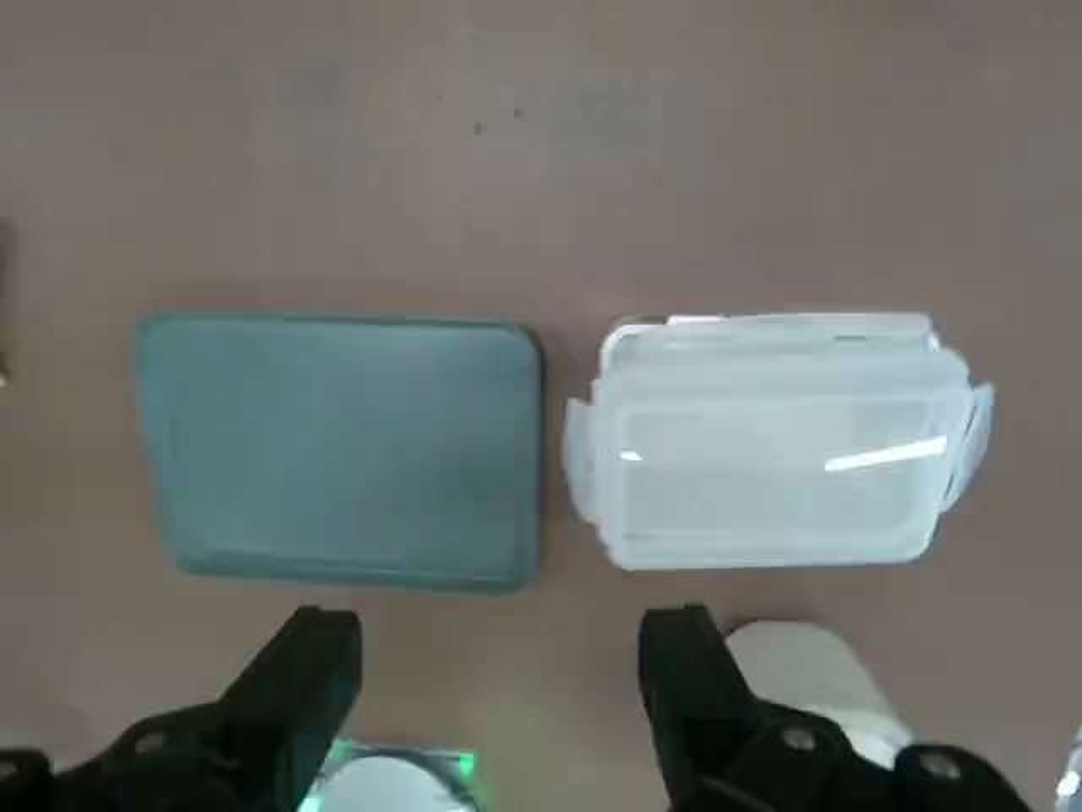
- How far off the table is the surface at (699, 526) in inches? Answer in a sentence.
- Measured up from the table, the surface at (699, 526) is at 4.4 inches.
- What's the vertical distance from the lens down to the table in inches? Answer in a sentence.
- The lens's height over the table is 20.9 inches.
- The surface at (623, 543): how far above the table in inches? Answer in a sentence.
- Measured up from the table, the surface at (623, 543) is at 4.7 inches.
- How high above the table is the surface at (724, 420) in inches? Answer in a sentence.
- Relative to the table, the height of the surface at (724, 420) is 5.7 inches.
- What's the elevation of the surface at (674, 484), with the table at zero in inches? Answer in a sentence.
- Relative to the table, the height of the surface at (674, 484) is 5.2 inches.
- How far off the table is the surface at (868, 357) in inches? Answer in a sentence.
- The surface at (868, 357) is 5.3 inches above the table.
